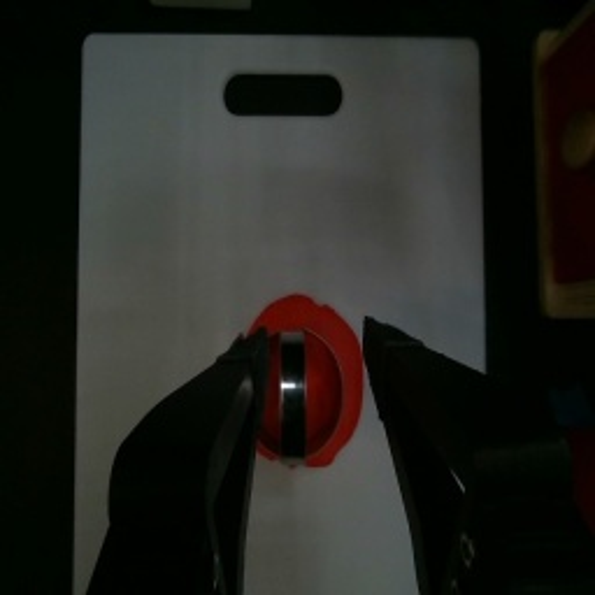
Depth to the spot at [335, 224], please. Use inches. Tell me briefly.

The depth of the spot at [335, 224] is 9.6 in.

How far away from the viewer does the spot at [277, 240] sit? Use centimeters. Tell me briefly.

The spot at [277, 240] lies at roughly 24.3 cm from the camera.

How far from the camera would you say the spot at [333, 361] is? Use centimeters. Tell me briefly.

Looking through the camera, the spot at [333, 361] is about 23.2 cm away.

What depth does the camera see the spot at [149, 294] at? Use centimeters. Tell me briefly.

Along the camera's viewing axis, the spot at [149, 294] is 24.1 cm out.

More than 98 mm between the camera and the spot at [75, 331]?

Yes

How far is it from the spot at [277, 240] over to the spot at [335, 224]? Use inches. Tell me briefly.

The spot at [277, 240] and the spot at [335, 224] are 1.6 in apart.

